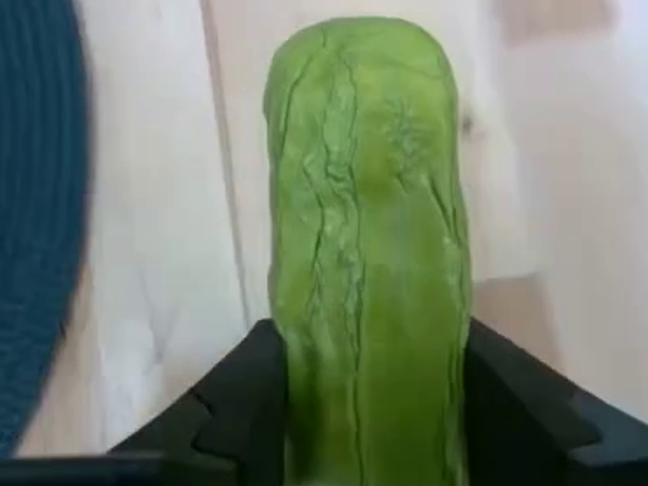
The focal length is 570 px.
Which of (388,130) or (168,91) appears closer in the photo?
(388,130)

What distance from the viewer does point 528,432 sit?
2.68 inches

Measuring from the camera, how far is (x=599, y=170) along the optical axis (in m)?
0.182

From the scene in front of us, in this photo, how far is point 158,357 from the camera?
16.7 cm

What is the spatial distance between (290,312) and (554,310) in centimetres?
11.0

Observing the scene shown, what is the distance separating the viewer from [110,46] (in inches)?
7.26

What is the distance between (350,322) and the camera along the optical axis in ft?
0.295

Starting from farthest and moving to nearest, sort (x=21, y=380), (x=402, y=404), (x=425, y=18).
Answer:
(x=425, y=18) > (x=21, y=380) > (x=402, y=404)

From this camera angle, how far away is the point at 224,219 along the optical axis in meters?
0.175

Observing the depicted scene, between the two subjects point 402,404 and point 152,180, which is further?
point 152,180

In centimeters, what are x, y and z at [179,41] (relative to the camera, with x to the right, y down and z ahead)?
(-4.8, -6.6, 18.5)

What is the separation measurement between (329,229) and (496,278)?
99mm

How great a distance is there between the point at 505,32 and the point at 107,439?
0.589 feet

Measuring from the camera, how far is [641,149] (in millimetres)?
184

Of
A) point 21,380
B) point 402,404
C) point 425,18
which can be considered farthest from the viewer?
point 425,18

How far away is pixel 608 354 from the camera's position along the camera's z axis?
0.563ft

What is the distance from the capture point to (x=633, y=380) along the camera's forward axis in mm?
170

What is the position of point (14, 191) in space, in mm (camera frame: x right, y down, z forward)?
(-96, -16, 173)

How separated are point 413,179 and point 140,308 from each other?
0.359ft

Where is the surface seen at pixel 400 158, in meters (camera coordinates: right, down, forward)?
(0.012, -0.014, 0.091)

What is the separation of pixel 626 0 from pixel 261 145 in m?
0.133

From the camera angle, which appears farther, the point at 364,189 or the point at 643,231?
the point at 643,231

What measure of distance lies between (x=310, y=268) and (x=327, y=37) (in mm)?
40
